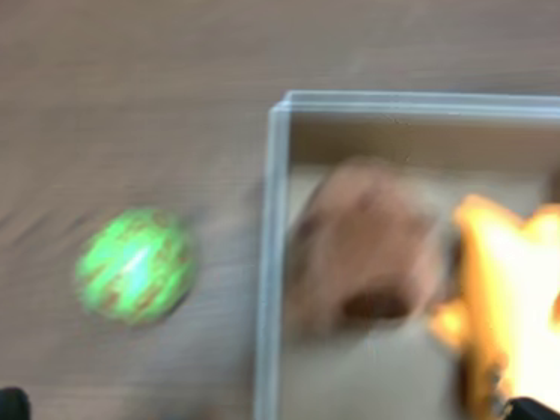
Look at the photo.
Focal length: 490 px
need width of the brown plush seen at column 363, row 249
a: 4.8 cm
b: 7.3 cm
b
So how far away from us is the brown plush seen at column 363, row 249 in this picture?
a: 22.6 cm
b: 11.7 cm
a
